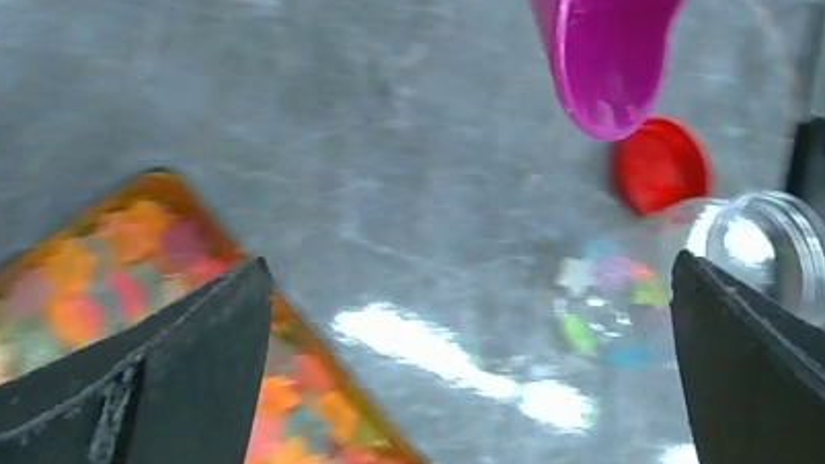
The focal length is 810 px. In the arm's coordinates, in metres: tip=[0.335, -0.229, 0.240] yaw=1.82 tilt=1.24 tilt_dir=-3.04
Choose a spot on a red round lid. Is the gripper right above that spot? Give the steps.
Red round lid: pixel (659, 163)
Where the gripper would land: (270, 377)
Gap right in the image ~ 0.215 m
Gap up in the image ~ 0.129 m
Image right, in the arm's axes = (cos(yaw), sin(yaw)) = (cos(1.82), sin(1.82)) = (-0.247, 0.969)
Image up, in the arm's axes = (-sin(yaw), cos(yaw)) = (-0.969, -0.247)
Move = gap right * image right + gap up * image up = 0.215 * (-0.247, 0.969) + 0.129 * (-0.969, -0.247) = (-0.178, 0.176) m
Goal = tip + move = (0.335, -0.229) + (-0.178, 0.176) = (0.157, -0.053) m
Distance to move = sqrt((-0.178)**2 + 0.176**2) = 0.250 m
Lined up (within 0.02 m)? 0.250 >= 0.02, so no
